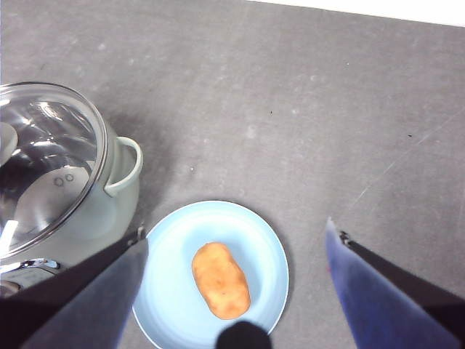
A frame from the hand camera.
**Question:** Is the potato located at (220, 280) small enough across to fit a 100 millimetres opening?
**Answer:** yes

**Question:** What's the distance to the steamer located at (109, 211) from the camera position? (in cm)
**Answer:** 38.2 centimetres

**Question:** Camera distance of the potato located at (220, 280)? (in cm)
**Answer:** 38.0 centimetres

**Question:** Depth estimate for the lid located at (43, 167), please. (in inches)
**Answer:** 19.2 inches

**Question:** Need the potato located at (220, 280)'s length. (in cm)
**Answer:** 9.1 centimetres

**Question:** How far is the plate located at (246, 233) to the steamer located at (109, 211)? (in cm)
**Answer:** 18.3 centimetres

